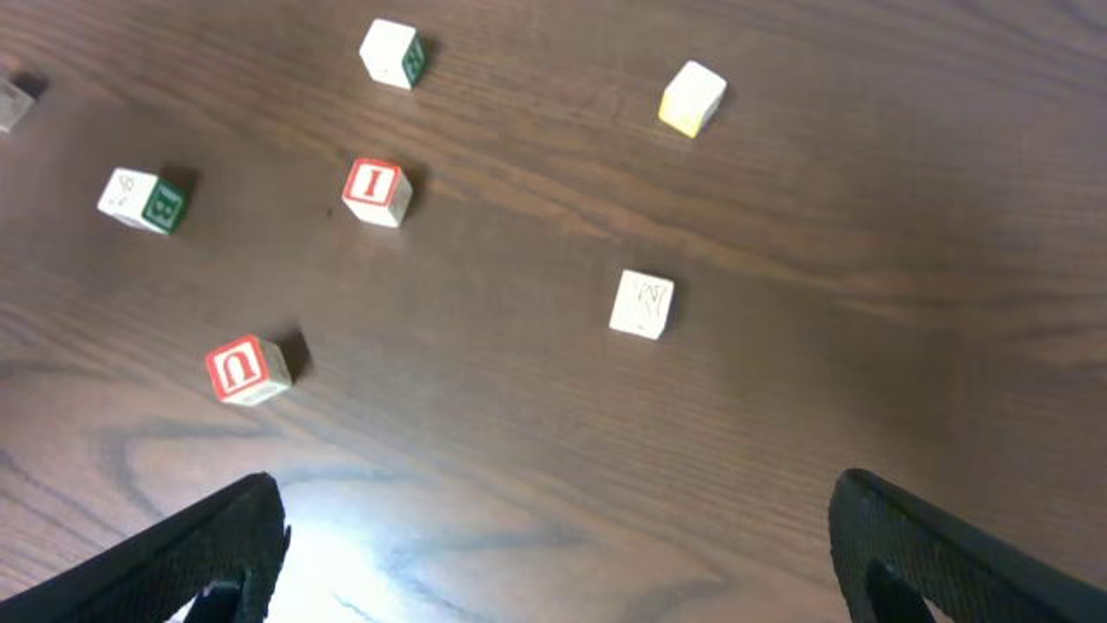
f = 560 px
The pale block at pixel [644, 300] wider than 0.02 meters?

yep

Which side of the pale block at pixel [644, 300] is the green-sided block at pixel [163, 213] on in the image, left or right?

left

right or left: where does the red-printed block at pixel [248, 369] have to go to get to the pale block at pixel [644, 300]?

right

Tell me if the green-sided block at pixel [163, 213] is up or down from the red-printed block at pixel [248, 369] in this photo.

up

